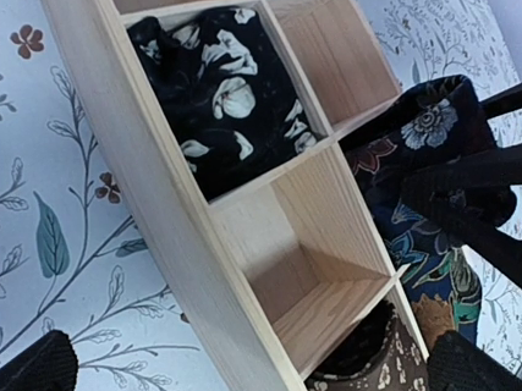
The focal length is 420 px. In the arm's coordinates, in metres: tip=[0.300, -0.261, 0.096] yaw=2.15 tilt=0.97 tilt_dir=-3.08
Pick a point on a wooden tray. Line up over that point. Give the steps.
Wooden tray: at (275, 265)
Spot straight below the gripper: (129, 330)
Error right in the picture ≈ 0.076 m
Error up in the picture ≈ 0.033 m
Picture right, in the arm's axes = (cos(yaw), sin(yaw)) = (cos(2.15), sin(2.15)) = (-0.547, 0.837)
Picture up, in the arm's axes = (-sin(yaw), cos(yaw)) = (-0.837, -0.547)
Move = error right × picture right + error up × picture up = 0.076 × (-0.547, 0.837) + 0.033 × (-0.837, -0.547) = (-0.069, 0.046) m
New position = tip + move = (0.300, -0.261) + (-0.069, 0.046) = (0.231, -0.215) m
Length of the move = √((-0.069)² + 0.046²) = 0.083 m
Lined up already (within 0.02 m)? 0.083 ≥ 0.02, so no
